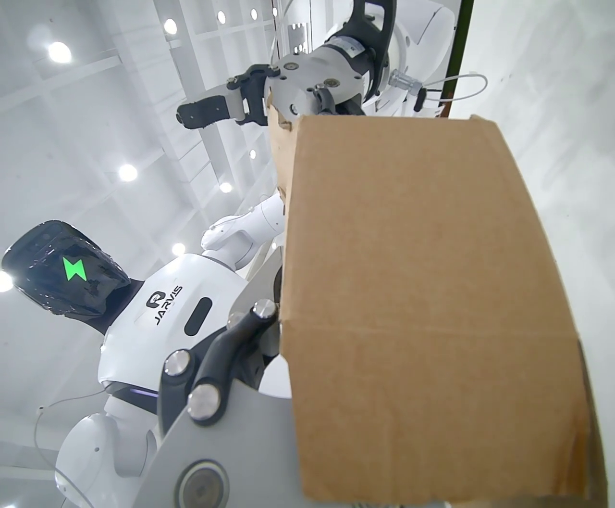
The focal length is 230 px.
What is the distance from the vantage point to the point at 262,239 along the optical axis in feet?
1.832

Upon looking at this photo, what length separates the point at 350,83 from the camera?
0.528 ft

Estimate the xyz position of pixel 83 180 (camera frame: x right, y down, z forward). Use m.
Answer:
(-3.214, -0.922, 3.124)

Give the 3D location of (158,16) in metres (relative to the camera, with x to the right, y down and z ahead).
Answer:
(-2.446, -3.786, 3.444)

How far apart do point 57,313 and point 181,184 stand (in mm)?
4530

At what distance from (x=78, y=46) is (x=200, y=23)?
1.985 m

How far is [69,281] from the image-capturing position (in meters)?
0.417

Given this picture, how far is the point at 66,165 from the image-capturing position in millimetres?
2917

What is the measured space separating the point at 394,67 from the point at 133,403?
1.861 feet

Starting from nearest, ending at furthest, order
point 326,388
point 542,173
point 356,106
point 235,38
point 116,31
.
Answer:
point 326,388
point 356,106
point 542,173
point 116,31
point 235,38

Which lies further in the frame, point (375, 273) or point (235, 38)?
point (235, 38)

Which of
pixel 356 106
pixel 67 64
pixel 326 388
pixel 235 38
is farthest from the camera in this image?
pixel 235 38

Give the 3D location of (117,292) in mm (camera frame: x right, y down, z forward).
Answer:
(-402, 104, 474)

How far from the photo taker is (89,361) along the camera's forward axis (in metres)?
3.284

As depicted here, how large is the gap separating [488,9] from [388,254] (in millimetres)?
506

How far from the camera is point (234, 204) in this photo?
17.530 ft

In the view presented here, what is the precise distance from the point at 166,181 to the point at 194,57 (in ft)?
7.232

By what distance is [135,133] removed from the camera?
3.634 meters

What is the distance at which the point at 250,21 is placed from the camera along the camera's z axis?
15.238 ft

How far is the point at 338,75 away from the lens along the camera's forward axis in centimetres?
16.4

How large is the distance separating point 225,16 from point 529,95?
601.2 cm

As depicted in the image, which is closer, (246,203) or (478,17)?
(478,17)

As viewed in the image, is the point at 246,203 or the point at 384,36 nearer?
the point at 384,36
